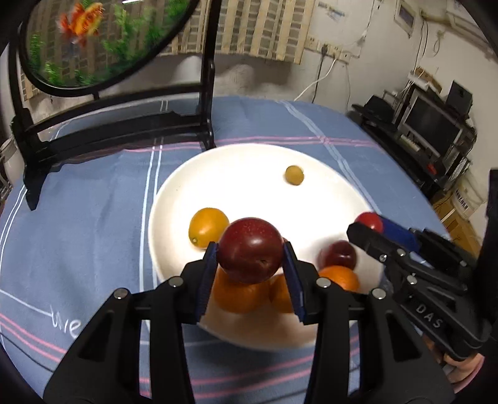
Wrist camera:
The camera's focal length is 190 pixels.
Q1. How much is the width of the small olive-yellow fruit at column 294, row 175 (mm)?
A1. Looks like 27mm.

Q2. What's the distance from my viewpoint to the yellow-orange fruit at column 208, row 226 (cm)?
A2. The camera is 15.8cm from the yellow-orange fruit at column 208, row 226.

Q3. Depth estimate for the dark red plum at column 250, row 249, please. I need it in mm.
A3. About 98mm from the camera.

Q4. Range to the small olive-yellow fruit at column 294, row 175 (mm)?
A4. The depth is 245mm.

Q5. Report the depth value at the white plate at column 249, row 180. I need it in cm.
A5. It's roughly 24.8cm from the lens.

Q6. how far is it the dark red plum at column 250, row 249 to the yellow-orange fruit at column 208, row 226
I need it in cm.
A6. Looks like 7.0cm.

